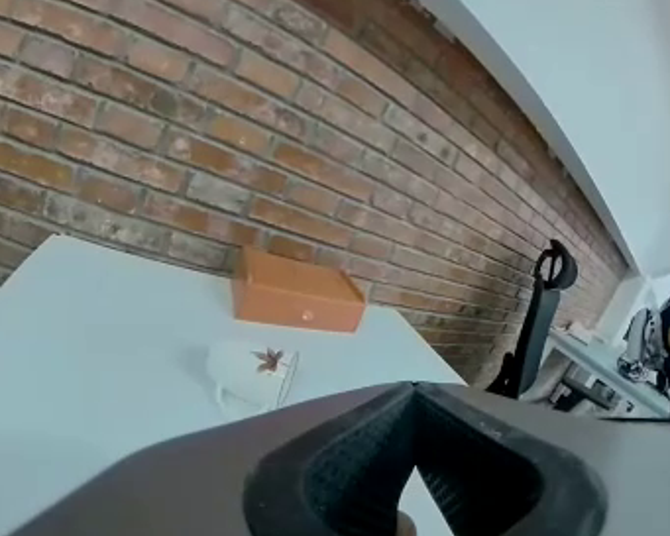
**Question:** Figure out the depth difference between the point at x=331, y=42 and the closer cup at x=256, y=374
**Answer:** 14.8 centimeters

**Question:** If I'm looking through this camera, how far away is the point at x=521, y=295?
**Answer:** 111.1 centimeters

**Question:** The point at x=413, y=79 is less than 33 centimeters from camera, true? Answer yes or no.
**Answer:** no

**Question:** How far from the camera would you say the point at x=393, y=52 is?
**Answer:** 51.9 centimeters

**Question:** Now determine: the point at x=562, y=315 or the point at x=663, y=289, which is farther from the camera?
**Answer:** the point at x=663, y=289

